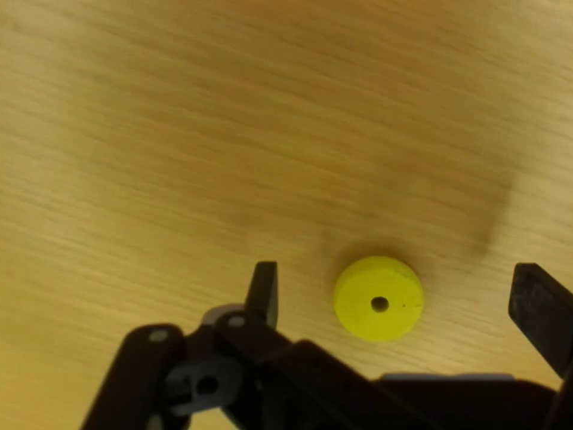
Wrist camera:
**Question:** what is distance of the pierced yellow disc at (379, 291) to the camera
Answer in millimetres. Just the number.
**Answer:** 177

